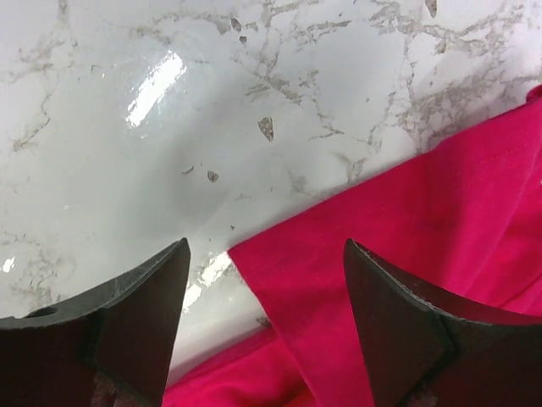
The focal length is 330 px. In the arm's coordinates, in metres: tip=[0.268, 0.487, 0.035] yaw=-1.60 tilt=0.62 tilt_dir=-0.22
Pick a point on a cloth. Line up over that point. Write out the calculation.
Cloth: pixel (454, 215)
Where the gripper would land: (260, 237)
Offset right in the picture: about 0.087 m
Offset up in the picture: about 0.015 m
Picture right, in the arm's axes = (cos(yaw), sin(yaw)) = (cos(-1.60), sin(-1.60)) = (-0.029, -1.000)
Picture up, in the arm's axes = (-sin(yaw), cos(yaw)) = (1.000, -0.029)
Move = offset right * picture right + offset up * picture up = 0.087 * (-0.029, -1.000) + 0.015 * (1.000, -0.029) = (0.012, -0.087) m
New position = tip + move = (0.268, 0.487) + (0.012, -0.087) = (0.280, 0.400) m
Length of the move = sqrt(0.012^2 + (-0.087)^2) = 0.088 m
Lined up already (within 0.02 m)? 0.088 >= 0.02, so no
